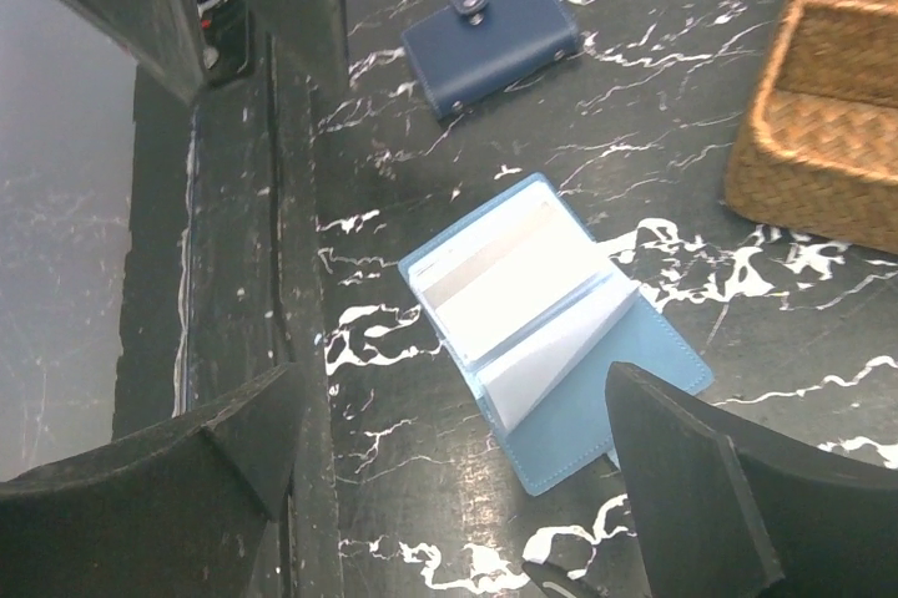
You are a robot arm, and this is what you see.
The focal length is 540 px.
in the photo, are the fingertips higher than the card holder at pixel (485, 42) nope
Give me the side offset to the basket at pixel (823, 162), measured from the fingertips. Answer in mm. right 161 mm
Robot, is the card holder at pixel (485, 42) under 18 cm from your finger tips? nope
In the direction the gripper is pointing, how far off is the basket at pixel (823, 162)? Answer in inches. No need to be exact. 4 in
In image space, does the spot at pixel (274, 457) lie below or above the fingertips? below
